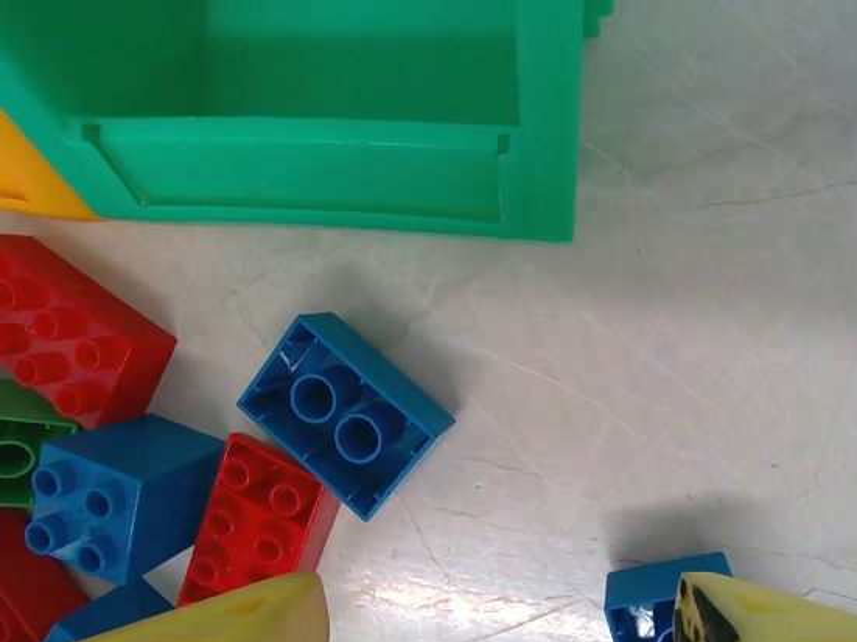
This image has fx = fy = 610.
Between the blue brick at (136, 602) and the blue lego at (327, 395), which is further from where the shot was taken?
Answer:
the blue brick
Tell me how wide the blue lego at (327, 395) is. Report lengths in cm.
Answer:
4.7 cm
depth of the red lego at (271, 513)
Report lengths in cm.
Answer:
17.0 cm
